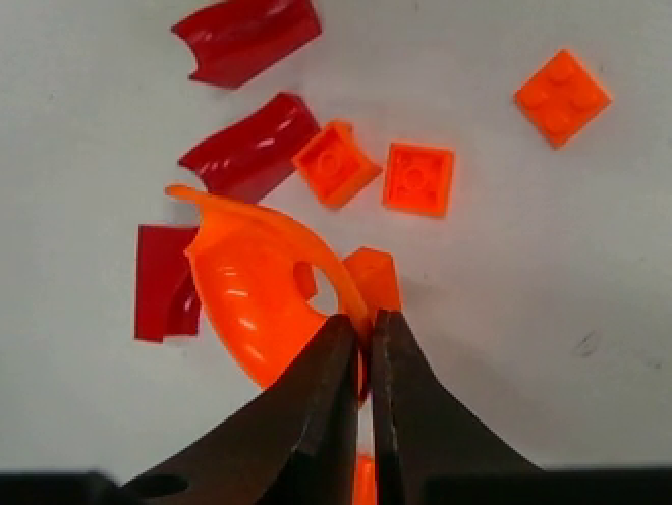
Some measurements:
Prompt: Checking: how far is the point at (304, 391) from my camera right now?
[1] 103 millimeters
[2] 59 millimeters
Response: 1

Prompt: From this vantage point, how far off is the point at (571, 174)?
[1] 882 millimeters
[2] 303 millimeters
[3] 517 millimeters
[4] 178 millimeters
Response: 4

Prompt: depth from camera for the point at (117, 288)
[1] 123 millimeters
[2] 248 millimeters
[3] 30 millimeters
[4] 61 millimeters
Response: 2

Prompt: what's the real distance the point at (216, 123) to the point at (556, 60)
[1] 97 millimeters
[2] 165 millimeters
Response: 1

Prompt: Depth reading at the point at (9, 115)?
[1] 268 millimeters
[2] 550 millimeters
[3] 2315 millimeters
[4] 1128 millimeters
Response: 1

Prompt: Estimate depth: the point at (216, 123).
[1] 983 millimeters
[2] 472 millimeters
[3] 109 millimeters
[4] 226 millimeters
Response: 4

